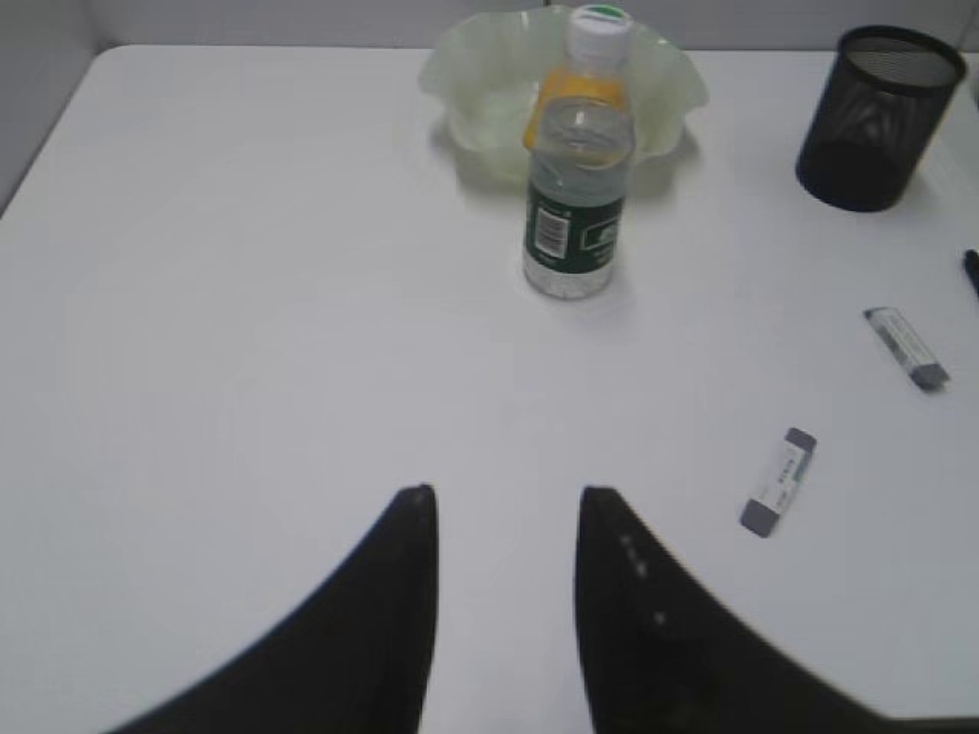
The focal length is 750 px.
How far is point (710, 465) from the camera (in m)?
0.400
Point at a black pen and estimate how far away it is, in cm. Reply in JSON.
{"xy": [970, 260], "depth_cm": 50.2}
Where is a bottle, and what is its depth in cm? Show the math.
Location: (583, 138)
Edges: (531, 148), (631, 154)
Apparent span = √((631 - 531)² + (154 - 148)²) = 100 px
Actual span ≈ 5.6 cm
Distance = focal length · actual span / apparent span = 750 · 5.6 / 100 = 42.0 cm
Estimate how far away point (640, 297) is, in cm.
48.1
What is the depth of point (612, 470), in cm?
39.6
